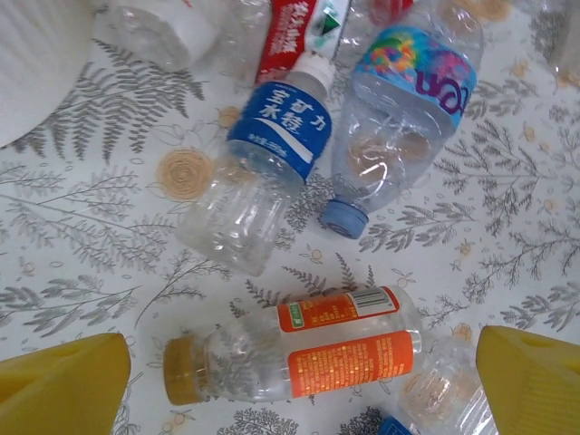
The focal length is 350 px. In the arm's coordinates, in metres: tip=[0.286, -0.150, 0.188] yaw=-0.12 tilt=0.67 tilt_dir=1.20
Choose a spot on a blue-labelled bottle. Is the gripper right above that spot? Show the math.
Blue-labelled bottle: at (276, 140)
Spot straight below the gripper: (257, 311)
Offset right in the image: about 0.009 m
Offset up in the image: about 0.103 m
Image right, in the arm's axes = (cos(yaw), sin(yaw)) = (cos(-0.12), sin(-0.12)) = (0.993, -0.120)
Image up, in the arm's axes = (-sin(yaw), cos(yaw)) = (0.120, 0.993)
Move = offset right * image right + offset up * image up = 0.009 * (0.993, -0.120) + 0.103 * (0.120, 0.993) = (0.021, 0.101) m
Goal = tip + move = (0.286, -0.150) + (0.021, 0.101) = (0.307, -0.049) m
Length of the move = sqrt(0.021^2 + 0.101^2) = 0.103 m
Lined up (within 0.02 m)? 0.103 >= 0.02, so no
